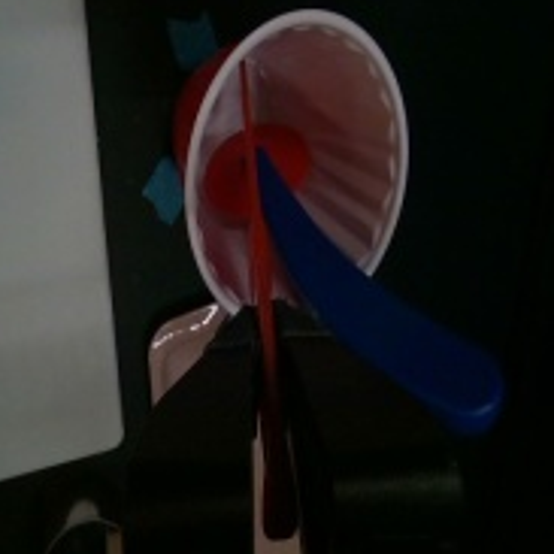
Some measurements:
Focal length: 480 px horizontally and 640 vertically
**Tell me the distance from the viewpoint to point x=158, y=152.**
Roughly 27.8 cm.

**Let me check the distance from point x=49, y=434 to point x=158, y=152.**
Roughly 15.4 cm.

**Which of point x=358, y=164 and point x=249, y=379 is the camera farther from?**
Point x=358, y=164.

**Point x=280, y=352 and point x=49, y=434: how much farther off is the second one?**
Roughly 18.5 cm.

**Can you tell me which is farther away, point x=74, y=431 or point x=131, y=65?**
Point x=74, y=431.

**How distant is point x=249, y=379 from point x=74, y=431?**
Roughly 25.1 cm.

